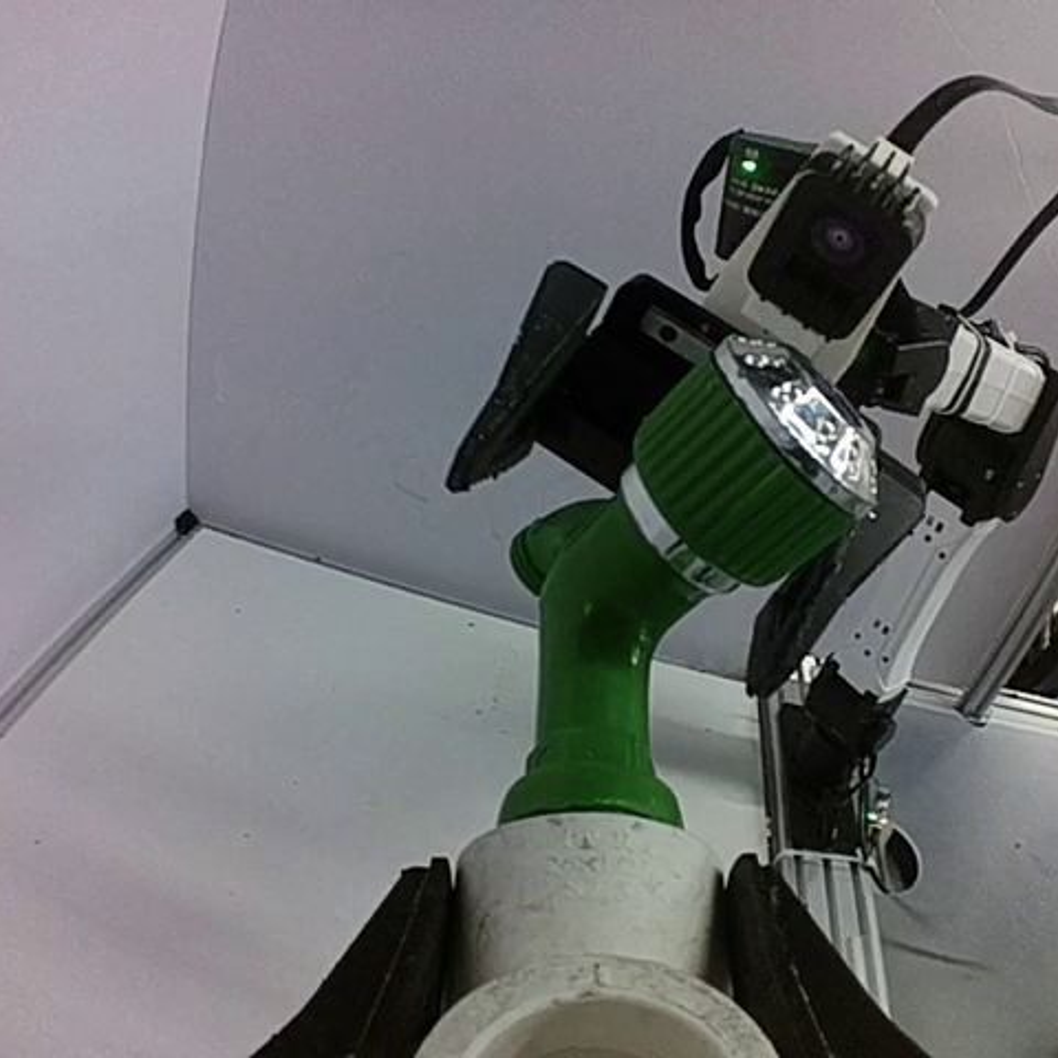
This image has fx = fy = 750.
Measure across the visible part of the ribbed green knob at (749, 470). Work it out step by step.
Real size ~ 3.6 cm
Opposite edges: (681, 540), (832, 388)
Size in pixels = sqrt((832 - 681)**2 + (540 - 388)**2) = 214 px
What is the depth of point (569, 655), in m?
0.122
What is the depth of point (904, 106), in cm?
58.7
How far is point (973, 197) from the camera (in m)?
0.615
